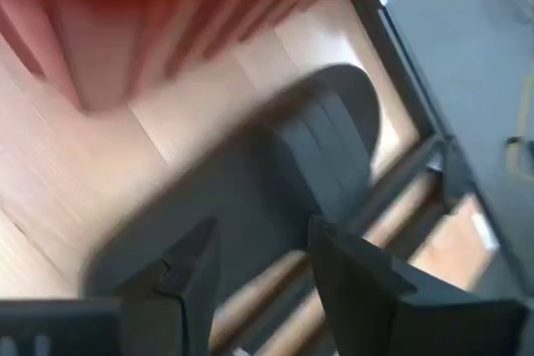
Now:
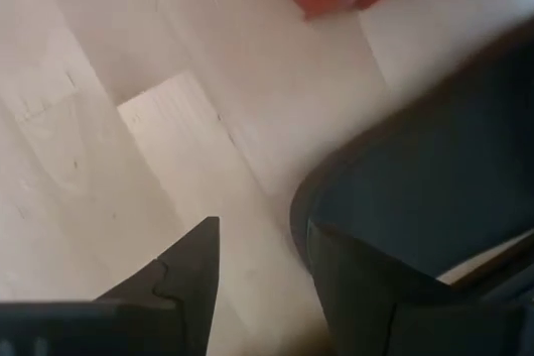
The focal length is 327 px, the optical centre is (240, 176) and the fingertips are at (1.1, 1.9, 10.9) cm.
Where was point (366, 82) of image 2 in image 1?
[150, 163]
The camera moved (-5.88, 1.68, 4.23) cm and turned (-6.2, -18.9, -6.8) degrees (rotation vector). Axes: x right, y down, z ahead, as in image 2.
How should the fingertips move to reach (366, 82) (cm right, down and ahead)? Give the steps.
Match in image 1: (150, 163)
Lens distortion: small
With the camera's turn undone = (150, 163) rotated by (6.2, 18.9, 6.8) degrees = (264, 124)
Disparity in x = 264 − 366 = -102 px
Pixels from centre = 264 − 240 = 24 px
Depth = (focal length × move right − pixels from centre × move ahead) / disparity = (327 × (-5.88) − 24 × 4.23) / (-102) = (-1922.76 − 101.52) / (-102) = -2024.28 / (-102) = 19.8 cm
Right of the camera = (x − centre x) × depth / focal length = (366 − 240) × 19.8 / 327 = 7.6 cm
Down from the camera = (y − centre y) × depth / focal length = (82 − 176) × 19.8 / 327 = -5.7 cm
From the fingertips = (right, down, depth) − fingertips = (7.6, -5.7, 19.8) − (1.1, 1.9, 10.9) = (6.5, -7.6, 8.9) cm
Between the fingers? no
